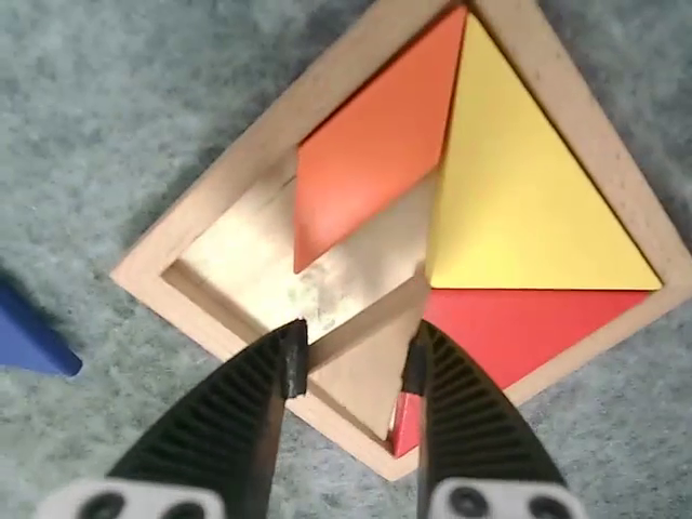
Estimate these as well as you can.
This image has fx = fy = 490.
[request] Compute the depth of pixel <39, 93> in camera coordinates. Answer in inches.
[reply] I'd say 4.6 inches.
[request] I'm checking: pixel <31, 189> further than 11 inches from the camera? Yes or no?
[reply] no
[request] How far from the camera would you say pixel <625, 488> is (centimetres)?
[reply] Roughly 19.4 centimetres.
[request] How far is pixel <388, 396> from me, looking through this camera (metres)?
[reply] 0.154 metres, roughly.
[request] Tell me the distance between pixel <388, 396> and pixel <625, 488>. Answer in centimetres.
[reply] Estimated: 11.5 centimetres.
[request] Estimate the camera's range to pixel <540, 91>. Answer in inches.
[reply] About 4.5 inches from the camera.
